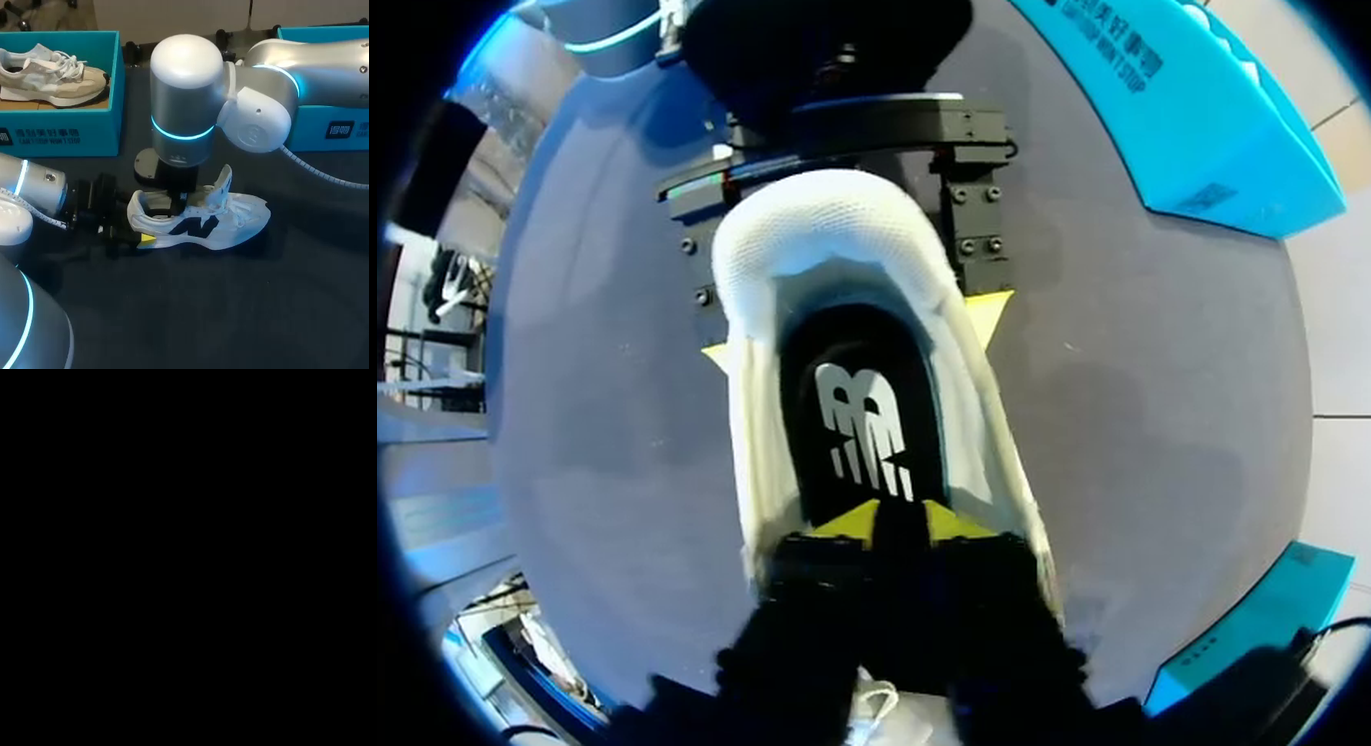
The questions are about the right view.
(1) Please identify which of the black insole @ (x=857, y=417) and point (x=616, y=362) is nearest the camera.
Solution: The black insole @ (x=857, y=417) is nearer.
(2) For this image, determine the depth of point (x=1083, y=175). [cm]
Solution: 17.2 cm.
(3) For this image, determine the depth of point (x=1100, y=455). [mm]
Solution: 161 mm.
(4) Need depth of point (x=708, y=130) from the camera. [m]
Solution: It's 0.185 m away.
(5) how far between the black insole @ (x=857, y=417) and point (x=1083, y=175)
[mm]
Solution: I get 217 mm.
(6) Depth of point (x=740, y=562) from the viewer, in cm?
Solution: I'd say 16.4 cm.
